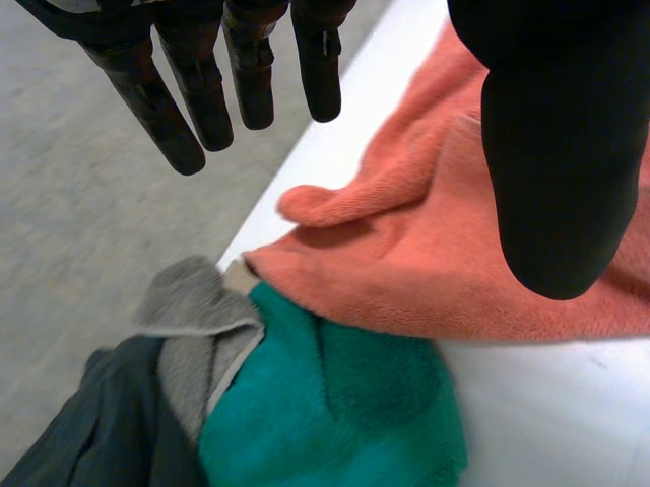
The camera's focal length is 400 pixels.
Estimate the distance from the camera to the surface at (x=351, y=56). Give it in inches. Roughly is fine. 28
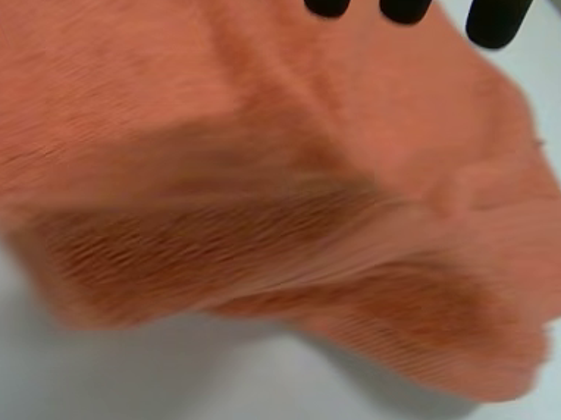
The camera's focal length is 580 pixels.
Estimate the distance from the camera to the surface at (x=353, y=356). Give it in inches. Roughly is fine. 10
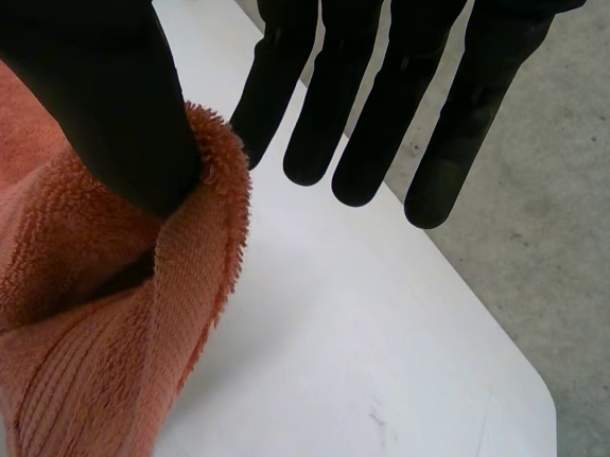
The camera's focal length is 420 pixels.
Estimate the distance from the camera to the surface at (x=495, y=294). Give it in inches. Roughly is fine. 26
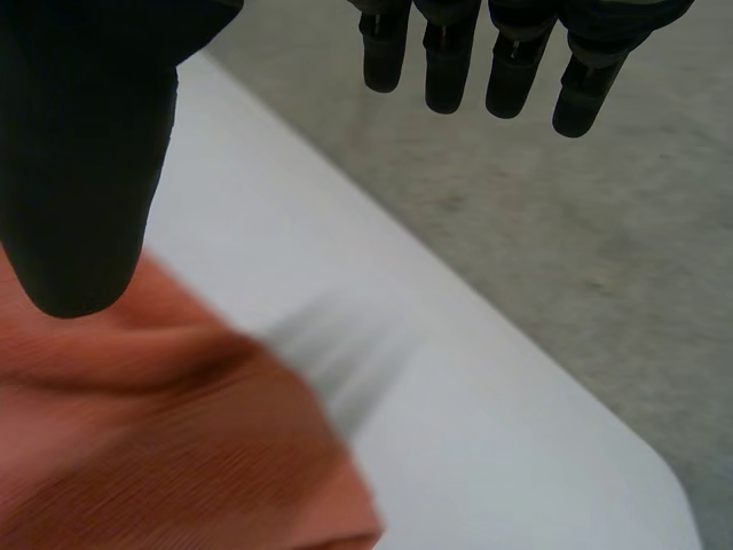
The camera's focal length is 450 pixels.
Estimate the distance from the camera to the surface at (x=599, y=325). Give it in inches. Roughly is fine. 22
